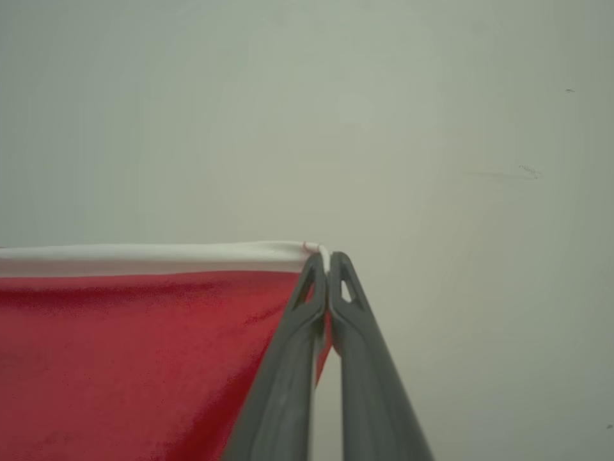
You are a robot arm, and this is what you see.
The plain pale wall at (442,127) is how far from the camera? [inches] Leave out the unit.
16.8
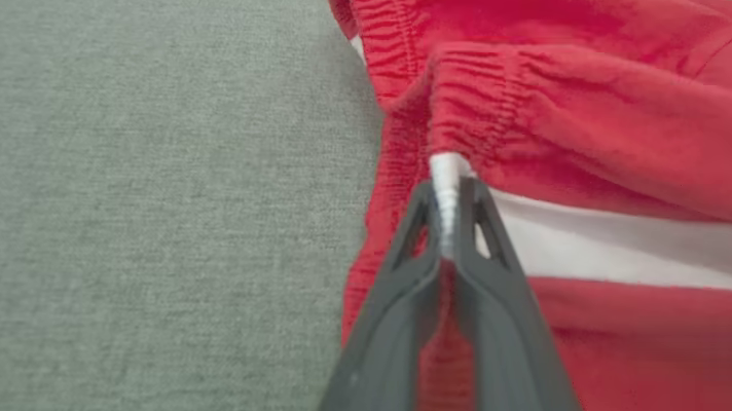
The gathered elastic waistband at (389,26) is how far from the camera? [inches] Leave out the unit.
6.8
